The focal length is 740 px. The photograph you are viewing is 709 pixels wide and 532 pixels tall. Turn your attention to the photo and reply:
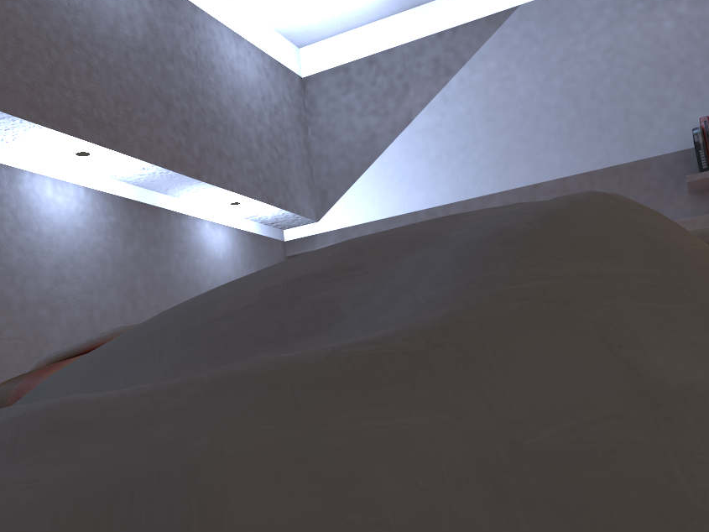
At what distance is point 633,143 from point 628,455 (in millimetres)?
3387

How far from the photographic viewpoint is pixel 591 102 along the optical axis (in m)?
3.46

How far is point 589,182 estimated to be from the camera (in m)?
3.43

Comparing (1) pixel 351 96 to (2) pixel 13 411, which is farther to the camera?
(1) pixel 351 96

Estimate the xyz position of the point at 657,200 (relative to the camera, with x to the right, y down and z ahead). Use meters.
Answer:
(1.33, -0.29, 3.29)

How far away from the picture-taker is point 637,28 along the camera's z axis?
11.2ft

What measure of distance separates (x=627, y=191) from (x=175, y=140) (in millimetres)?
1978

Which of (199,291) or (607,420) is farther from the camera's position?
(199,291)

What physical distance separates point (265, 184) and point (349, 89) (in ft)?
2.70

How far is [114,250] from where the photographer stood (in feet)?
9.42

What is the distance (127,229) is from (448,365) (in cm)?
286

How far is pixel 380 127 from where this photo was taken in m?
3.92

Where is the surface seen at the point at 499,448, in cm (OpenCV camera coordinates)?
(5, 6, 24)

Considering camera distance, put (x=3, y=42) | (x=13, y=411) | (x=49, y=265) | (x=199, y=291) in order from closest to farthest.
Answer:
(x=13, y=411), (x=3, y=42), (x=49, y=265), (x=199, y=291)

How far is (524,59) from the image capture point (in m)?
3.62

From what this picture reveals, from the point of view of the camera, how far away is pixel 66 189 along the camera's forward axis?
2.71 m

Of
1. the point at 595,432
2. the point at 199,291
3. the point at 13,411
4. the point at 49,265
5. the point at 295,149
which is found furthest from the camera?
the point at 295,149

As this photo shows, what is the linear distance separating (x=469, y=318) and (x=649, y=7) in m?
3.58

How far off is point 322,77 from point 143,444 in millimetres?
4025

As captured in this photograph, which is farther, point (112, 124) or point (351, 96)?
point (351, 96)

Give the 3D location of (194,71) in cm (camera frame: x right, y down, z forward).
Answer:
(-69, -84, 320)

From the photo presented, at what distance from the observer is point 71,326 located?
2.61 metres

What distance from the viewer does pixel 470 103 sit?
3.72m
